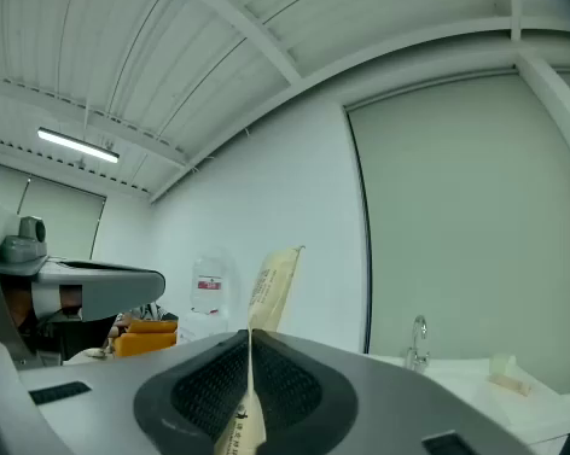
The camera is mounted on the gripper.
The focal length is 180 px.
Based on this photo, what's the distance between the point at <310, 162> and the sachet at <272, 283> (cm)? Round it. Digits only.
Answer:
133
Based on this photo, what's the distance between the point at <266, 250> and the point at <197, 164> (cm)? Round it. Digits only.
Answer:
210
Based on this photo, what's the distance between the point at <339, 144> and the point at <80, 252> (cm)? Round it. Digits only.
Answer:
445
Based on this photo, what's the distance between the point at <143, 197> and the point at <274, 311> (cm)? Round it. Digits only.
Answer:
453
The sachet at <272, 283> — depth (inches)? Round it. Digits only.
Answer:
5
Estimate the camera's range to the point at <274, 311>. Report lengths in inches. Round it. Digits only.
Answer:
5
